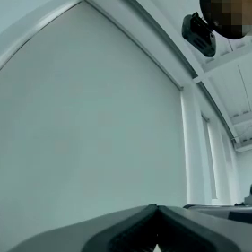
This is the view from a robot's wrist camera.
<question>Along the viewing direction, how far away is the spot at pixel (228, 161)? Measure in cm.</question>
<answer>~223.0cm</answer>
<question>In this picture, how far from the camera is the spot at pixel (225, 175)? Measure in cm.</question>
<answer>~161.8cm</answer>
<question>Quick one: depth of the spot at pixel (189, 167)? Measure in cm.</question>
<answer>~117.1cm</answer>
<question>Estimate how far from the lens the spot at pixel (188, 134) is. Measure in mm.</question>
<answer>~1332mm</answer>
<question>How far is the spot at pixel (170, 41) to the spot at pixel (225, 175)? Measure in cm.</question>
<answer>~202.0cm</answer>
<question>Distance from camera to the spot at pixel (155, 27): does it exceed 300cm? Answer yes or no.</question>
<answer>no</answer>
